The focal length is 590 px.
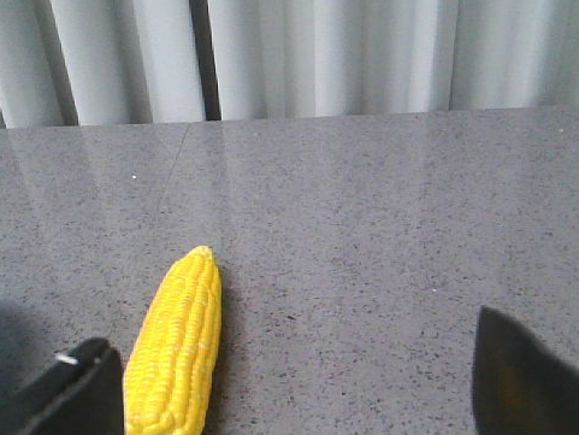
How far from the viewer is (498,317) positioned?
0.12 metres

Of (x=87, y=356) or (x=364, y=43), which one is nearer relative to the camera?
(x=87, y=356)

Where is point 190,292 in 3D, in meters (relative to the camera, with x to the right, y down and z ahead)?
(-0.061, 0.046, 0.365)

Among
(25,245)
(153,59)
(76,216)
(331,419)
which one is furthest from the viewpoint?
(153,59)

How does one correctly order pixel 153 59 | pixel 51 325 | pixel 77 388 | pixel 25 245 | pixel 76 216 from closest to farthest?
pixel 77 388 → pixel 51 325 → pixel 25 245 → pixel 76 216 → pixel 153 59

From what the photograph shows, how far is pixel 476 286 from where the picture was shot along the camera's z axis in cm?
42.8

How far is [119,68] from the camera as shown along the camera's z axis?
2.337 feet

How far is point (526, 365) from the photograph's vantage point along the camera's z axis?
95 mm

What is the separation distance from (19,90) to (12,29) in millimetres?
70

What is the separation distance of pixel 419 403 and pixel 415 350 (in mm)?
42

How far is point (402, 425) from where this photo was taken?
329 millimetres

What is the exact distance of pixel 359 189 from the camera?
55.3cm

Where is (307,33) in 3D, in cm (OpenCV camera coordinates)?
(2.0, -20.9, 67.2)

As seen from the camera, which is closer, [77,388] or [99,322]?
[77,388]

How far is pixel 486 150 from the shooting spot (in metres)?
0.61

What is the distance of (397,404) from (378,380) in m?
0.02

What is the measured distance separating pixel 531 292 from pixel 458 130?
279mm

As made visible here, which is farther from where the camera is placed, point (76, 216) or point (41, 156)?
point (41, 156)

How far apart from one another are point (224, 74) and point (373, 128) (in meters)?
0.19

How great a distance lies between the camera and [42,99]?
2.376 ft

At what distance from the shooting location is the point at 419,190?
54.6 centimetres

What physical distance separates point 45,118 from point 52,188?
19.3 centimetres

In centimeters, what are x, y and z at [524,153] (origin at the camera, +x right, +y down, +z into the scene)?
(23.6, -6.4, 60.0)
